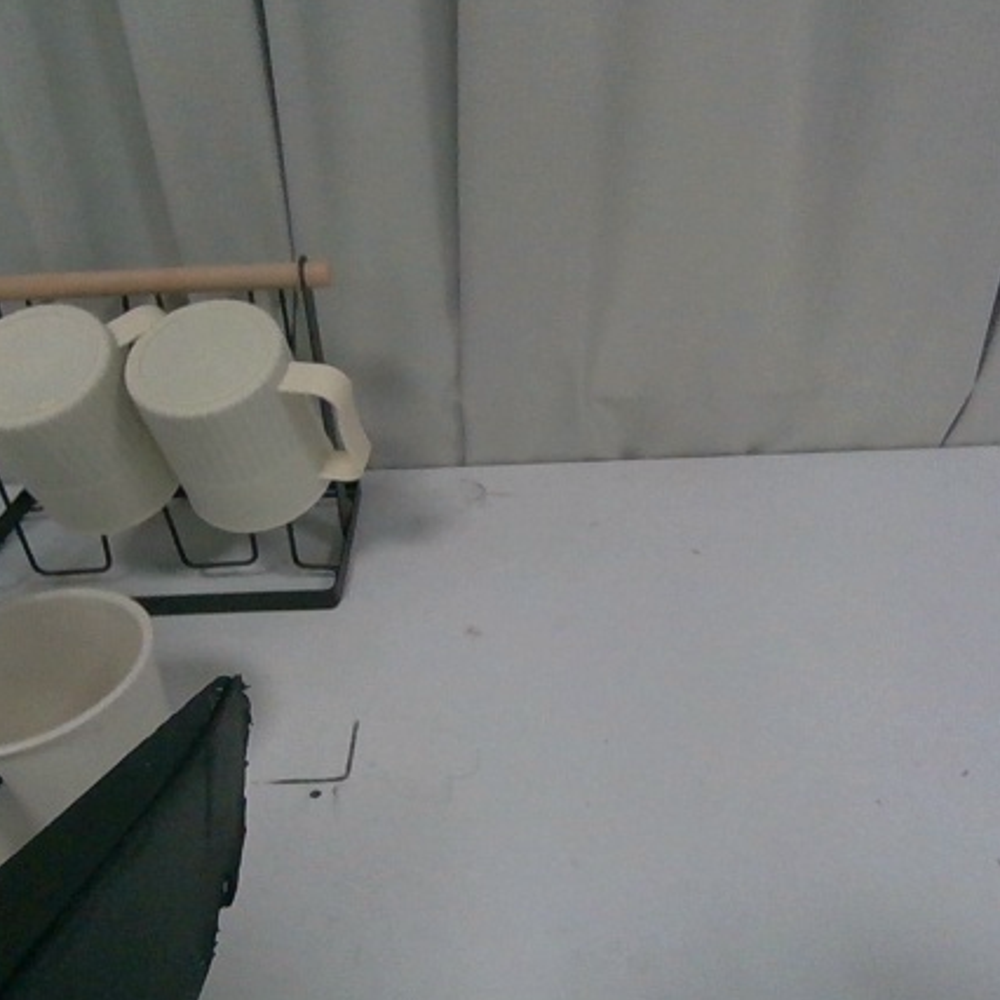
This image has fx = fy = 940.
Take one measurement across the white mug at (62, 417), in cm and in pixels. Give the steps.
True size ≈ 11.4 cm
Edges: (53, 307), (72, 529)
Size in the image = √((72 − 53)² + (529 − 307)²) = 223 px
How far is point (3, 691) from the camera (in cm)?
39.2
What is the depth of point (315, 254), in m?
0.53
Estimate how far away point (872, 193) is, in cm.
53.2
